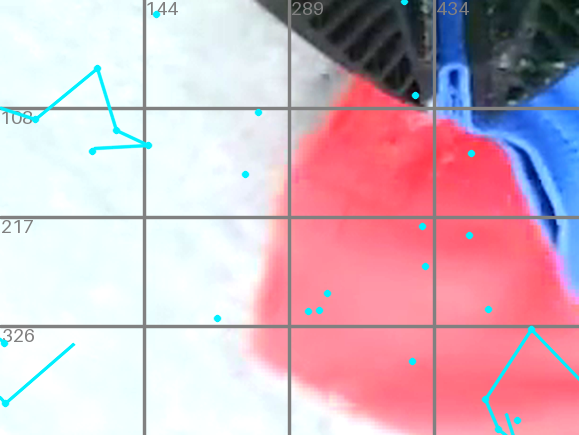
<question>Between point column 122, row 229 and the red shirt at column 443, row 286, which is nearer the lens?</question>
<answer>the red shirt at column 443, row 286</answer>
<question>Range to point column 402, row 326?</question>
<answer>30.3 cm</answer>
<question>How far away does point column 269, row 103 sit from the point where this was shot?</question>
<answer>36.3 cm</answer>
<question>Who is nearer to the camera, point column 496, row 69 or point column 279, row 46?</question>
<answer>point column 496, row 69</answer>
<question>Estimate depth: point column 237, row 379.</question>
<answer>41.2 cm</answer>
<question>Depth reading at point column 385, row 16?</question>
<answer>11.1 cm</answer>
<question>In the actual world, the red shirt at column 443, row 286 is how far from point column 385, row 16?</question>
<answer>18.9 cm</answer>
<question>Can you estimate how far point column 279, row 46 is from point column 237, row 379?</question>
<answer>15.8 cm</answer>
